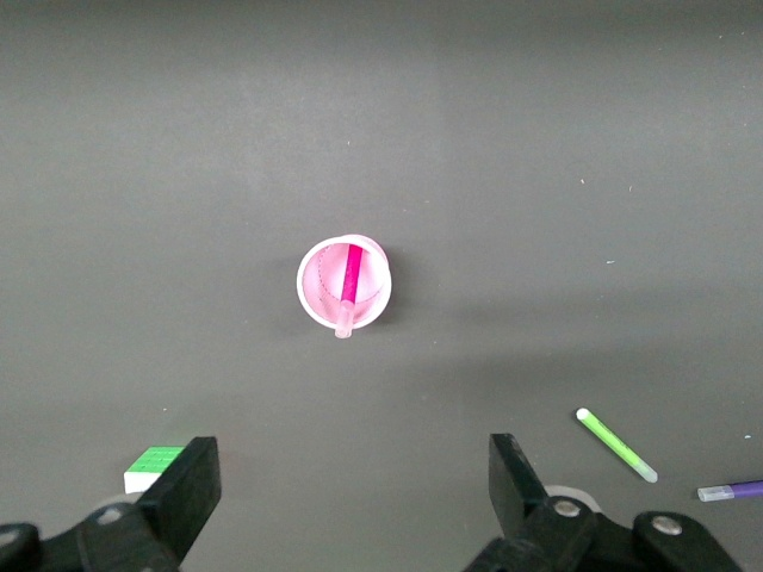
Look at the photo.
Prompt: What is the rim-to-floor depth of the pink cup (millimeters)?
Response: 95

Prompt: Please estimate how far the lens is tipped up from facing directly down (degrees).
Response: 10

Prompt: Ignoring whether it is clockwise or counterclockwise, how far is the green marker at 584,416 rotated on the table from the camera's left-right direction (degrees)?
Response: 42

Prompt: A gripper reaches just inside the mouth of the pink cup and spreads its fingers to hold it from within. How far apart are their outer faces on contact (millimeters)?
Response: 81

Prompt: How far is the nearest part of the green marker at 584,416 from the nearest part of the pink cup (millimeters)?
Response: 277

